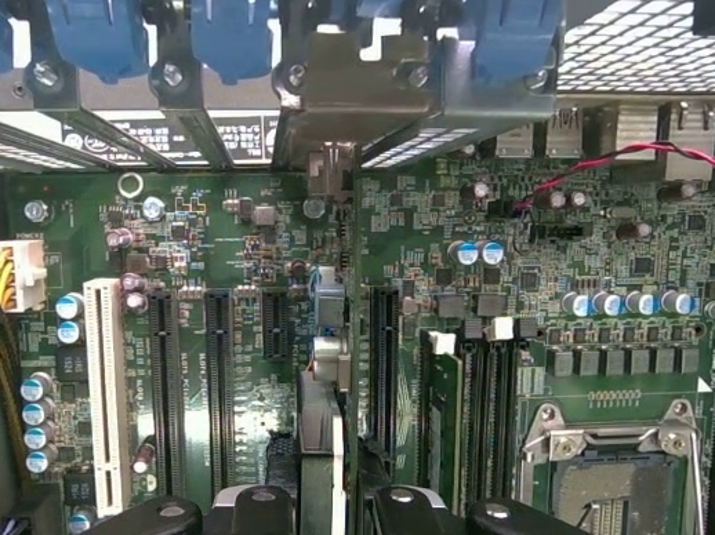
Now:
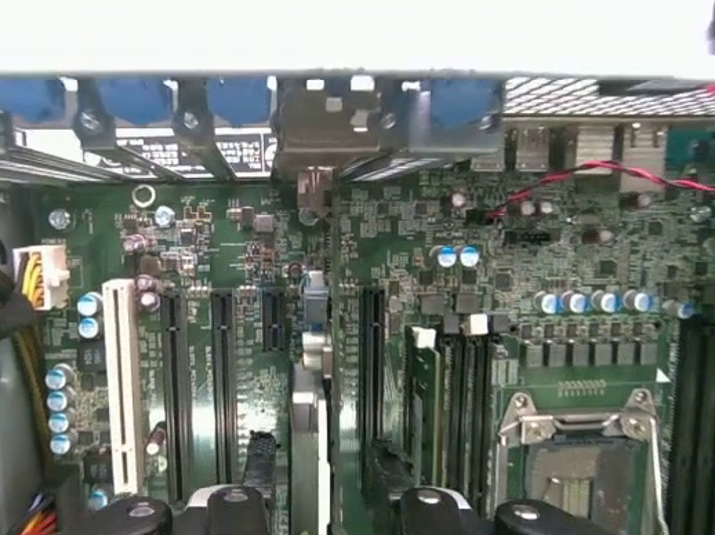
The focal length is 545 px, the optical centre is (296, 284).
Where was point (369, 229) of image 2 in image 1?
[381, 223]
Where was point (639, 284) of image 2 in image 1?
[679, 284]
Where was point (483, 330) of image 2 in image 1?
[509, 334]
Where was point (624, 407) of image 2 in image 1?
[662, 420]
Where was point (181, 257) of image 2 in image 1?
[172, 253]
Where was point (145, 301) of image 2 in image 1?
[131, 302]
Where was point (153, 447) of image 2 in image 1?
[141, 464]
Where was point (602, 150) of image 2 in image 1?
[645, 133]
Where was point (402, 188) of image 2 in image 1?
[417, 177]
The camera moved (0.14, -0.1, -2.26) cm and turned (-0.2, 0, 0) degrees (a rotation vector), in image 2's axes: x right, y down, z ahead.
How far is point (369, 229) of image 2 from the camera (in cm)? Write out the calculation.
Same point in image 1: (381, 223)
Lens distortion: small
With the camera's turn undone = (381, 223) rotated by (0.2, 0, 0) degrees = (381, 221)
Parallax in x = 381 - 369 = 12 px
Pixels from centre = 381 - 296 = 85 px
Depth = (focal length * move right - pixels from centre * move ahead) / parallax = (545 * 0.14 - 85 * (-2.26)) / 12 = (76.3 - (-192.1)) / 12 = 268.4 / 12 = 22.4 cm
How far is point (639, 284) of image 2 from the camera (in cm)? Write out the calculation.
Same point in image 1: (679, 284)
Lens distortion: small
With the camera's turn undone = (679, 284) rotated by (0.2, 0, 0) degrees = (679, 282)
Parallax in x = 679 - 639 = 40 px
Pixels from centre = 679 - 296 = 383 px
Depth = (focal length * move right - pixels from centre * move ahead) / parallax = (545 * 0.14 - 383 * (-2.26)) / 40 = (76.3 - (-865.58)) / 40 = 941.88 / 40 = 23.5 cm
